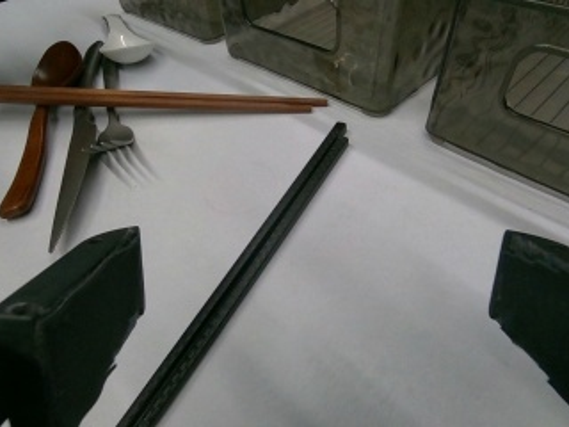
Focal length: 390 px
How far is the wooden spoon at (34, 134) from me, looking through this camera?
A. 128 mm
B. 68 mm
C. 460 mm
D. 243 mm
D
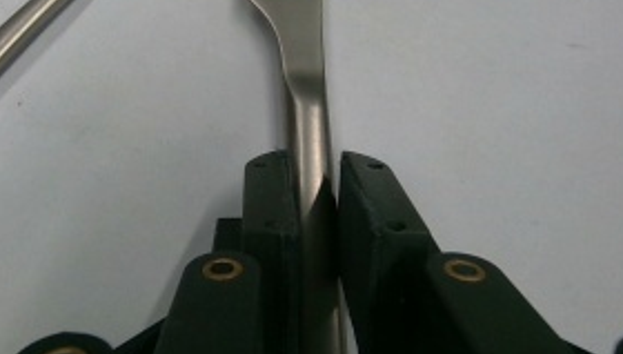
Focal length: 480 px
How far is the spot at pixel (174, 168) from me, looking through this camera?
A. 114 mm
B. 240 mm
A
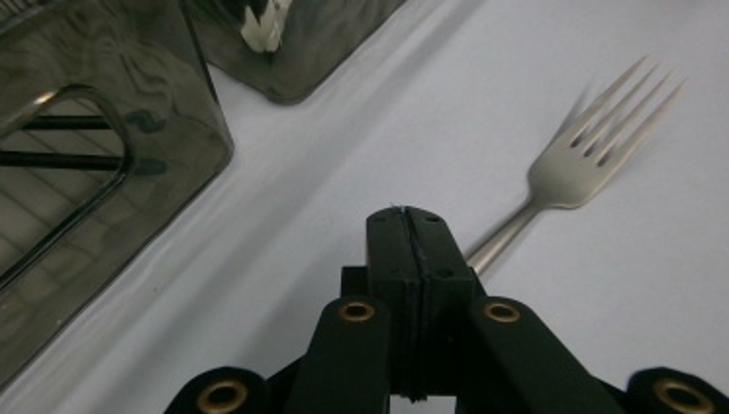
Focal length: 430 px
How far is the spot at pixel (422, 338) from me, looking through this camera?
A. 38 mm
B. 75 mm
B
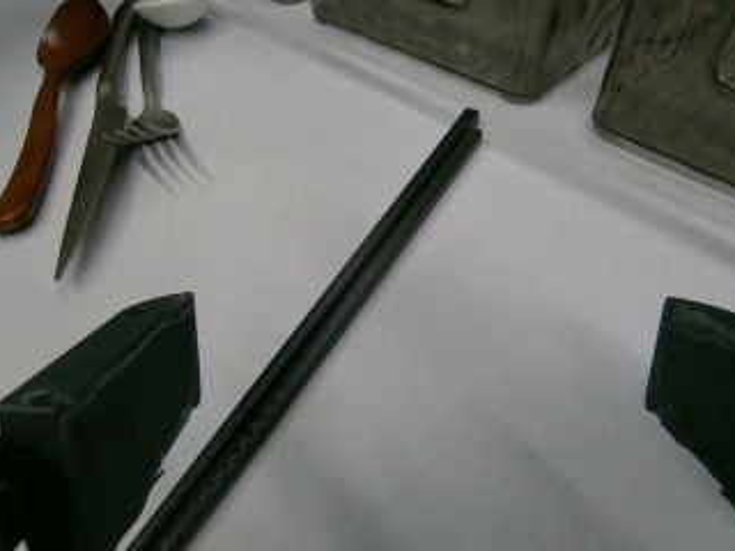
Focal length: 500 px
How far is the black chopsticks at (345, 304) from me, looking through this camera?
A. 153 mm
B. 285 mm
A
